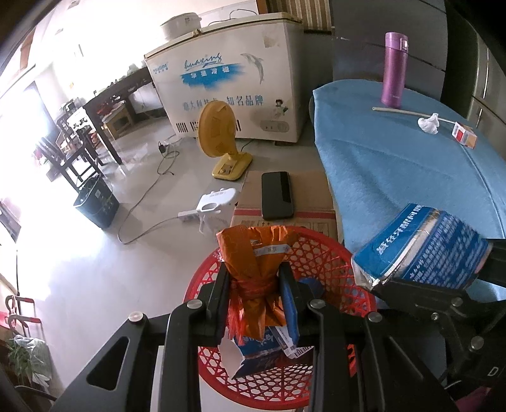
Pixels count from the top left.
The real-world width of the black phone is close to 70 mm.
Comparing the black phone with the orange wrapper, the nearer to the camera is the orange wrapper.
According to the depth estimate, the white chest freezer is 828 mm from the camera.
